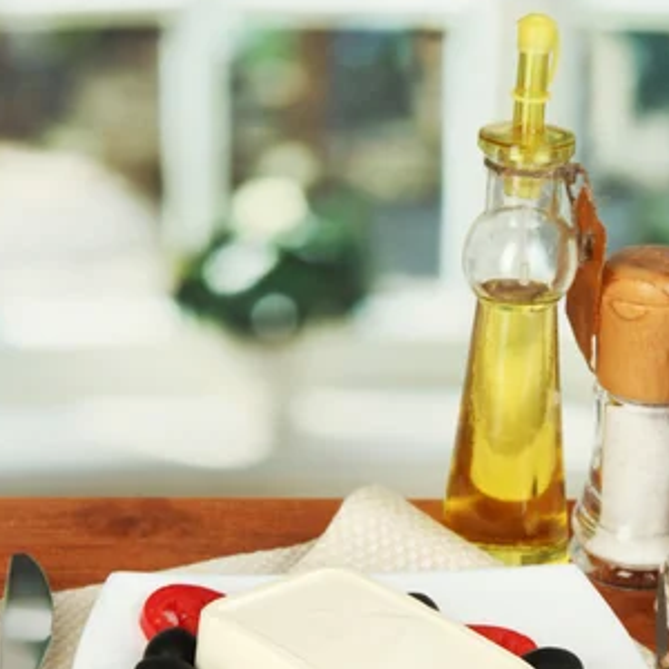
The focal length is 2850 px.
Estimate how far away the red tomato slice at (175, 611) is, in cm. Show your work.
Endpoints: (142, 604), (222, 596)
Real size ≈ 3.3 cm
Size in pixels = sqrt((222 - 142)^2 + (604 - 596)^2) = 80 px
Distance = focal length * real size / size in pixels = 2850 * 3.3 / 80 = 117.6 cm
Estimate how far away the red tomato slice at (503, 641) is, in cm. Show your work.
Endpoints: (472, 626), (529, 654)
Real size ≈ 2.5 cm
Size in pixels = sqrt((529 - 472)^2 + (654 - 626)^2) = 64 px
Distance = focal length * real size / size in pixels = 2850 * 2.5 / 64 = 111.3 cm
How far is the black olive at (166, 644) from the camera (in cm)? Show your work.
Endpoints: (145, 647), (196, 647)
Real size ≈ 2.0 cm
Size in pixels = 196 - 145 = 51 px
Distance = focal length * real size / size in pixels = 2850 * 2.0 / 51 = 111.8 cm
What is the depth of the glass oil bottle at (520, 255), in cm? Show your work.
Endpoints: (527, 16), (506, 559)
Real size ≈ 24.1 cm
Size in pixels = sqrt((527 - 506)^2 + (559 - 16)^2) = 543 px
Distance = focal length * real size / size in pixels = 2850 * 24.1 / 543 = 126.5 cm
